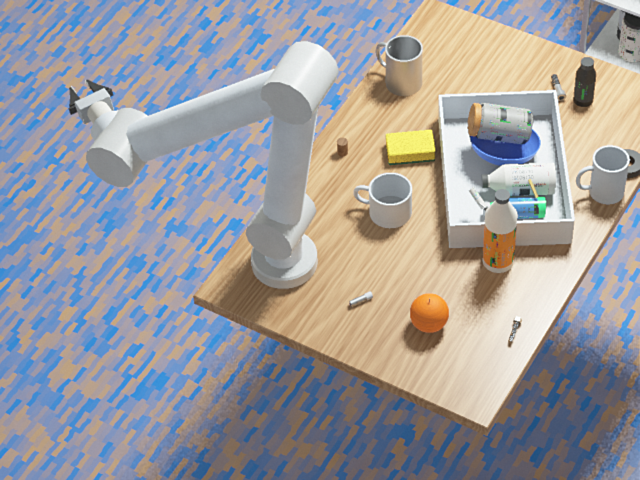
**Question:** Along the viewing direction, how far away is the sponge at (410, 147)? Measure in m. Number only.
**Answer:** 3.89

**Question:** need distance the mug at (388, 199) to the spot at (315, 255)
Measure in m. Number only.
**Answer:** 0.24

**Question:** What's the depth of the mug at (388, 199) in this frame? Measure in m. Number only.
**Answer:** 3.83

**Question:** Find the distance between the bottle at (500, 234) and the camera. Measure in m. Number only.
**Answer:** 3.60

